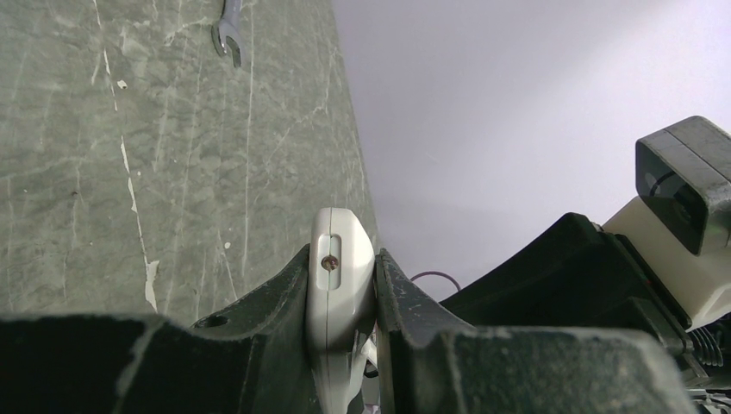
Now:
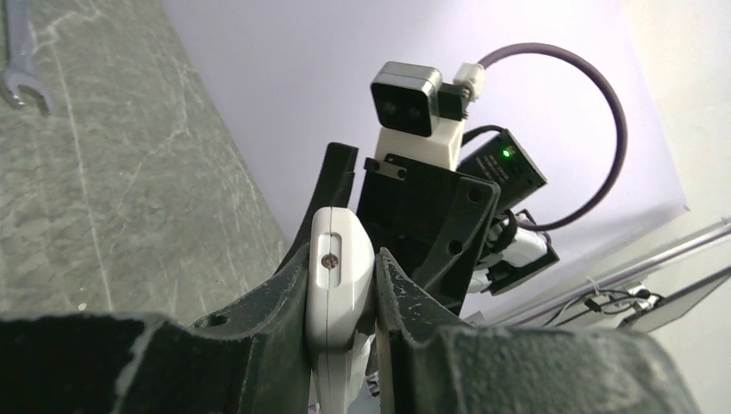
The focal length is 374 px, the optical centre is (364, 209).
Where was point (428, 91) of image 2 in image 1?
moved
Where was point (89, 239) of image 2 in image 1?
[243, 185]
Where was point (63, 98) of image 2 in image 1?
[249, 55]
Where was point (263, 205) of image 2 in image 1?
[367, 197]
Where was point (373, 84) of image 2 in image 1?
moved
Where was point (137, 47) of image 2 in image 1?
[305, 22]
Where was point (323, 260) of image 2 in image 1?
moved
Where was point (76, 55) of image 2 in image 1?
[264, 19]
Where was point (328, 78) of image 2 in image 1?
[466, 90]
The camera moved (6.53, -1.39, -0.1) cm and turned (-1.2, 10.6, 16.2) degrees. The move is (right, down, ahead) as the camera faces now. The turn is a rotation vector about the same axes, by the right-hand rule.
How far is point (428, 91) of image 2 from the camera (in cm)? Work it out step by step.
Same point in image 1: it moved, so can't triangulate
Depth by eye ≈ 22.3 cm
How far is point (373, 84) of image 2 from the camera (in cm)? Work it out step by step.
Same point in image 1: it moved, so can't triangulate
Depth by eye ≈ 23.7 cm
